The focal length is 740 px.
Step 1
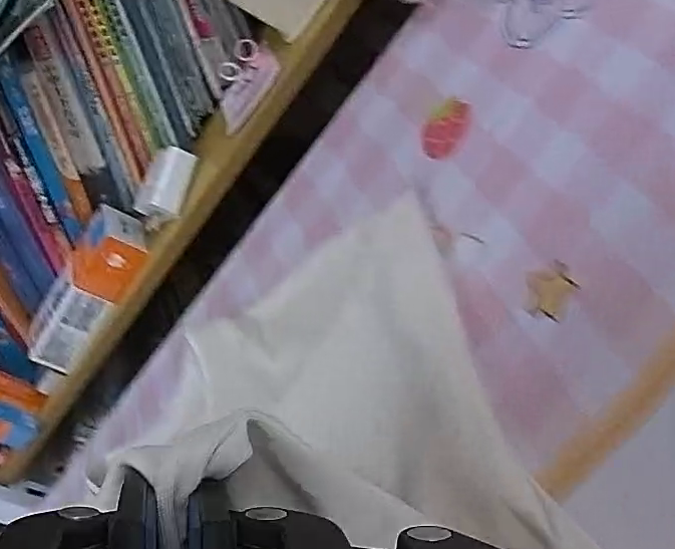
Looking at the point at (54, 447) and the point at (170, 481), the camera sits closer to the point at (170, 481).
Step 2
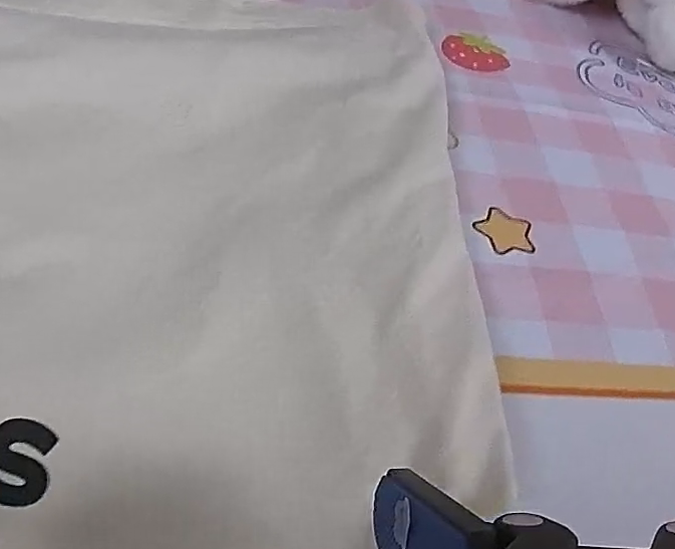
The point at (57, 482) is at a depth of 18.7 centimeters.
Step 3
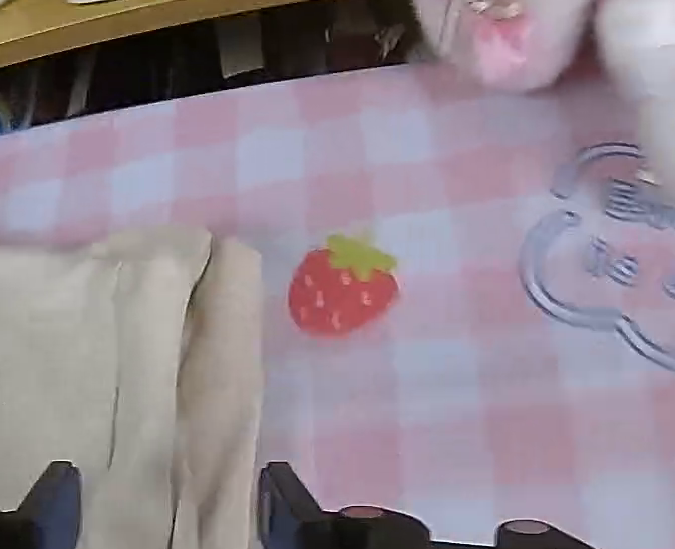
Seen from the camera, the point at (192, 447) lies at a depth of 21.2 centimeters.
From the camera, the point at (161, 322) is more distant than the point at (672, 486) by 5.0 centimeters.
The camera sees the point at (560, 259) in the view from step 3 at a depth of 22.8 centimeters.
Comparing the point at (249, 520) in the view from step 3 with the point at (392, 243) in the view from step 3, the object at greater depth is the point at (392, 243) in the view from step 3.
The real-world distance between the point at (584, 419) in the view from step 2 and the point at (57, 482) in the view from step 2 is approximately 16.4 centimeters.
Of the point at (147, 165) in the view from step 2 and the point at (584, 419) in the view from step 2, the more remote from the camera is the point at (147, 165) in the view from step 2.
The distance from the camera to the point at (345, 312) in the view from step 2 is 24.6 centimeters.
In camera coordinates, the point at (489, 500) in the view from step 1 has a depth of 28.6 centimeters.
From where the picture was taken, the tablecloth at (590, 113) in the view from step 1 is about 33.1 centimeters away.
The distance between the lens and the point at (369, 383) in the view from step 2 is 22.9 centimeters.
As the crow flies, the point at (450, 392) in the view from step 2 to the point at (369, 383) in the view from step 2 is 2.6 centimeters.
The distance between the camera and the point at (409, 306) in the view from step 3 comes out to 22.8 centimeters.
